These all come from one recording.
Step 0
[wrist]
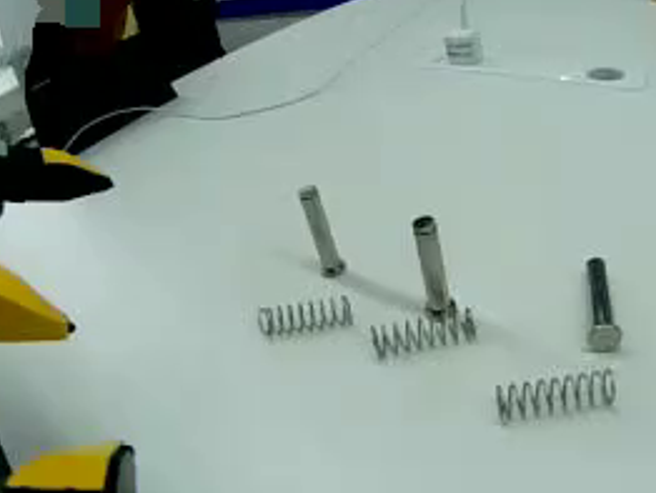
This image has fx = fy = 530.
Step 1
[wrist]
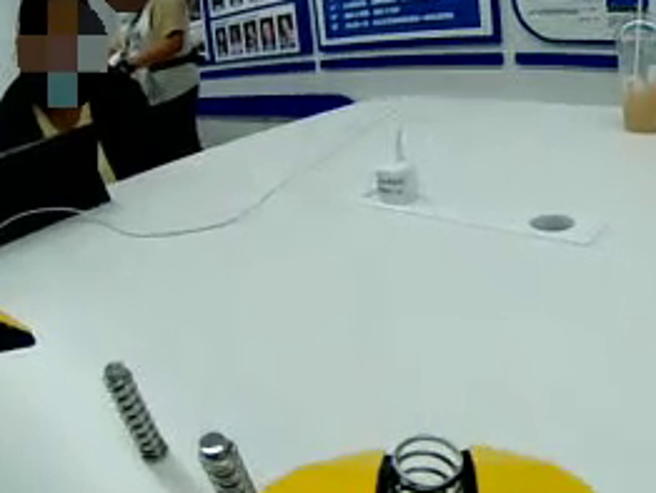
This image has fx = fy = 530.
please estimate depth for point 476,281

37.3 cm

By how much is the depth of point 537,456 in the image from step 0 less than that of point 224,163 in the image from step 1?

65.0 cm

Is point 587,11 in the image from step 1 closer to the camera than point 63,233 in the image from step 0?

no

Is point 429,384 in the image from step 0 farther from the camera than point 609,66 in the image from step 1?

no

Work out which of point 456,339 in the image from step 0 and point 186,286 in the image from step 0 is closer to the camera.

point 456,339 in the image from step 0

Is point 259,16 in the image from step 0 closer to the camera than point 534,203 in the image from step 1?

no

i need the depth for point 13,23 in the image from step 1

374.3 cm

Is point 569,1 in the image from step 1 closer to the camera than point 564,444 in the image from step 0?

no

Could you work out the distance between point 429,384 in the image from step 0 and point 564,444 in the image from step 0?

7.0 cm

